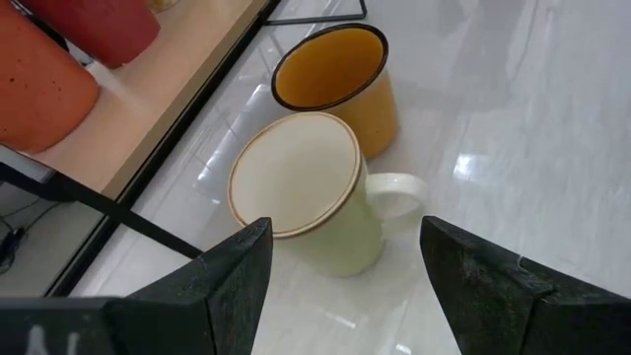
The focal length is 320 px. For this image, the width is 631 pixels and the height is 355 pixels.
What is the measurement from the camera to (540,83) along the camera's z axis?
31.2cm

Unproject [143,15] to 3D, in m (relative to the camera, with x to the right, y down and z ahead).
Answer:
(-0.179, -0.169, 0.323)

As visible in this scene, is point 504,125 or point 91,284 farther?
point 91,284

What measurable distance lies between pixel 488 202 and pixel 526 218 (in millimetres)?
30

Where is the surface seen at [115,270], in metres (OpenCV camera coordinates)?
(-0.251, 0.112, 0.392)

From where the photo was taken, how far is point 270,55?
1.720 feet

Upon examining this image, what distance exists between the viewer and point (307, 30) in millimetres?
524

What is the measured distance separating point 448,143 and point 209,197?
11.18 inches

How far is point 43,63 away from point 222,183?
0.671ft

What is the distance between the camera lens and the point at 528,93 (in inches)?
12.28

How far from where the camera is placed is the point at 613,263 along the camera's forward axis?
0.218 m

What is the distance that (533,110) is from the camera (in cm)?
30.0

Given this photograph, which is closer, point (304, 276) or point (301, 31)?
point (304, 276)

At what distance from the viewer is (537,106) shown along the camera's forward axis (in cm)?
30.0

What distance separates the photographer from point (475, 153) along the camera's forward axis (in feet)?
0.979

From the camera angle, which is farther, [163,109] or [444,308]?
[163,109]

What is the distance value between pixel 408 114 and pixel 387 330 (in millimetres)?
222

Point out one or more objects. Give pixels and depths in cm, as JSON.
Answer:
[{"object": "amber mug", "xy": [335, 74], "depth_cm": 34.9}, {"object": "cream mug", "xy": [296, 177], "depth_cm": 20.9}]
